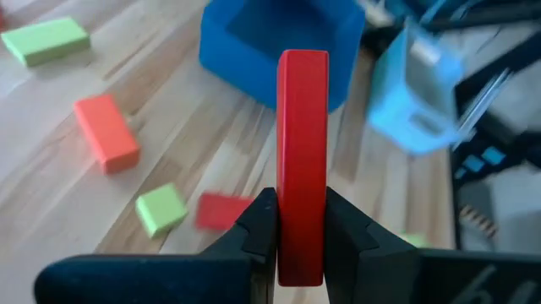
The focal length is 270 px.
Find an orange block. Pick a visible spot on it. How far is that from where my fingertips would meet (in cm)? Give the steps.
Where the fingertips would meet: pixel (297, 202), depth ≈ 11.0 cm
Orange block: pixel (110, 138), depth ≈ 22.3 cm
Forward = object depth − fingertip depth = 22.3 − 11.0 = 11.3 cm
Right of the fingertips ≈ -14.3 cm
Down from the fingertips ≈ -3.3 cm
Straight-line distance = √(forward² + right² + down²) = √(11.3² + (-14.3)² + (-3.3)²) = 18.5 cm
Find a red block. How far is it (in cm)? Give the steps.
Location: (303, 67)
Opposite edges: (298, 286), (303, 51)
Apparent size = √((303 − 298)² + (286 − 51)²) = 235 px
Real size ≈ 7.3 cm
Distance = focal length × real size / apparent size = 270 × 7.3 / 235 = 8.4 cm
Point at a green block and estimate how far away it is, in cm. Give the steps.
Location: (44, 41)
Opposite edges: (41, 23), (51, 59)
Apparent size = √((51 − 41)² + (59 − 23)²) = 37 px
Real size ≈ 3.5 cm
Distance = focal length × real size / apparent size = 270 × 3.5 / 37 = 25.5 cm
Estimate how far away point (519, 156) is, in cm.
58.7
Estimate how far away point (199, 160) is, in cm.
27.9
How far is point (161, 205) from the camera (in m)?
0.217
